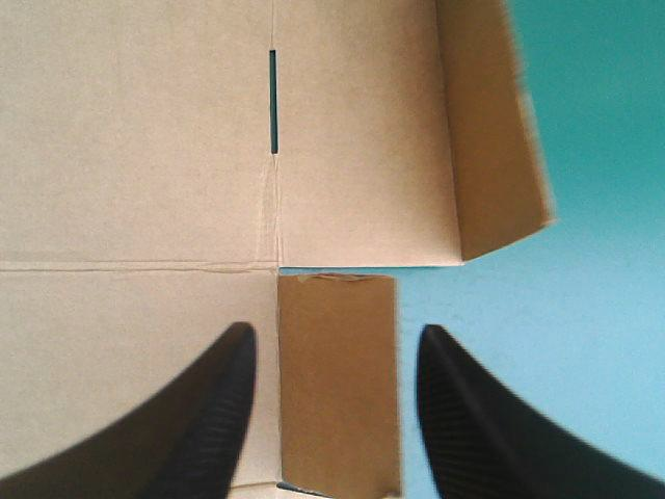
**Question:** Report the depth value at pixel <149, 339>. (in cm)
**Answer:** Depth: 23.5 centimeters.

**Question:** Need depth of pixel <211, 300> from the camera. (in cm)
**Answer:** Roughly 24.7 centimeters.

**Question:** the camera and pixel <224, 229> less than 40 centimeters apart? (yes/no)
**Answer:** Yes.

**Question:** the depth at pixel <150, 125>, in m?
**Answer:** I'd say 0.250 meters.

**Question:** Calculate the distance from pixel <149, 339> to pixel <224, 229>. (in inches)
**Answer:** roughly 2.4 inches

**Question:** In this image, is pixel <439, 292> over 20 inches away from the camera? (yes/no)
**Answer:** No.

